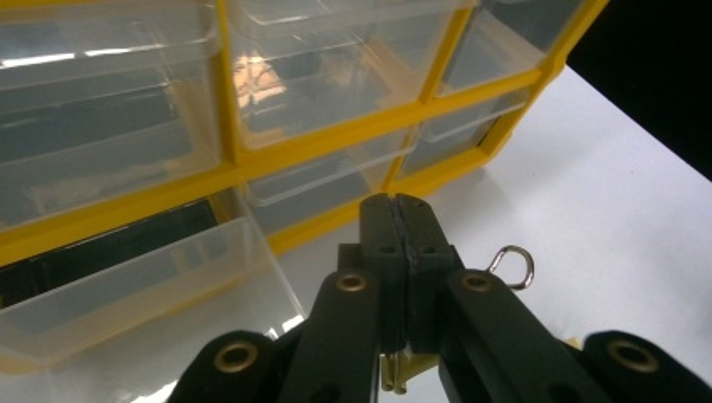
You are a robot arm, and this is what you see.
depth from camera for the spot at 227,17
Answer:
11.3 cm
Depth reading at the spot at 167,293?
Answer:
20.1 cm
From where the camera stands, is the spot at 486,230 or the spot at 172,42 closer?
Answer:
The spot at 172,42
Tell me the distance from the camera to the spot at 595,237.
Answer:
35.8 cm
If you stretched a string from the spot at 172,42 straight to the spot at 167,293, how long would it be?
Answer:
14.4 cm
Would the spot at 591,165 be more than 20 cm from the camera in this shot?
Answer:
Yes
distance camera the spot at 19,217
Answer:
13.6 cm
